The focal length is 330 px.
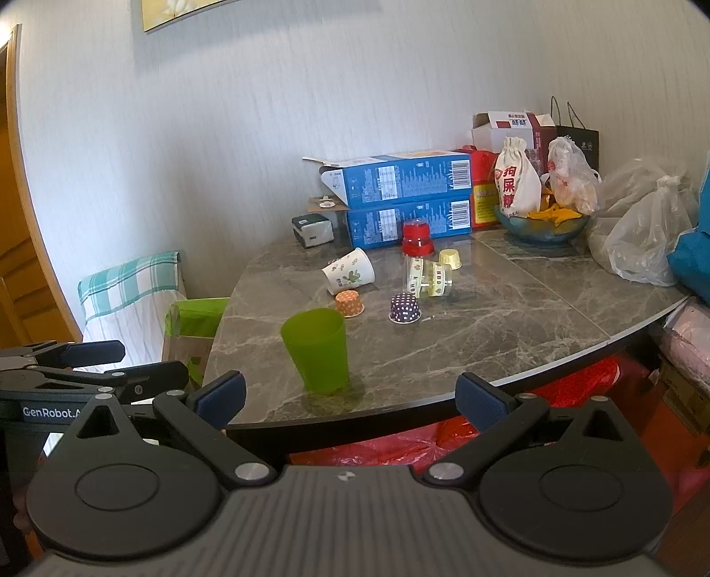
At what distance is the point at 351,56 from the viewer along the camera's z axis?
76.9 cm

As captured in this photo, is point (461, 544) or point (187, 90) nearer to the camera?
point (461, 544)

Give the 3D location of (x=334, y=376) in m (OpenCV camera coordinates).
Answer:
(-0.019, 0.087, 0.355)

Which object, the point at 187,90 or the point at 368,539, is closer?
the point at 368,539

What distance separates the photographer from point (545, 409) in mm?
75

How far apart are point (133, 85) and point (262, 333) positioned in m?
0.914

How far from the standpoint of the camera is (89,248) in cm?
90.1

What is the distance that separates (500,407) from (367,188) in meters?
0.666

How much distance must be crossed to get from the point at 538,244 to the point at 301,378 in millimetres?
572

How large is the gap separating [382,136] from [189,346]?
76.1 centimetres

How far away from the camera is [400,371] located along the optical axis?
37.8 centimetres

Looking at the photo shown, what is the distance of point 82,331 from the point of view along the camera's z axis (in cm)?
101.3

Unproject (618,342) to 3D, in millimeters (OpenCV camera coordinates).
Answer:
(365, 63, 340)

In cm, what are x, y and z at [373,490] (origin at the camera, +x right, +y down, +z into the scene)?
(0.4, 3.4, 5.1)

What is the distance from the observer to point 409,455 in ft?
1.061

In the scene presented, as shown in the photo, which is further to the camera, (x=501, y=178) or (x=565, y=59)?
(x=565, y=59)

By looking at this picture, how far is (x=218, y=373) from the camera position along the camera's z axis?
1.395 feet

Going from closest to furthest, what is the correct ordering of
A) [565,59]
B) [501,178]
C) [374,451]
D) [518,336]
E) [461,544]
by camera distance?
[461,544] < [374,451] < [518,336] < [501,178] < [565,59]

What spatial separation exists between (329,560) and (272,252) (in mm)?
882

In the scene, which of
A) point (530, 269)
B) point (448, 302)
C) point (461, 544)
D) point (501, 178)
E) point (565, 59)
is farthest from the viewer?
point (565, 59)

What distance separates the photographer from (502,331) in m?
0.405

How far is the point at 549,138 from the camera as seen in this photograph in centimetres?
79.9

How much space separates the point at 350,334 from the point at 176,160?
793 mm
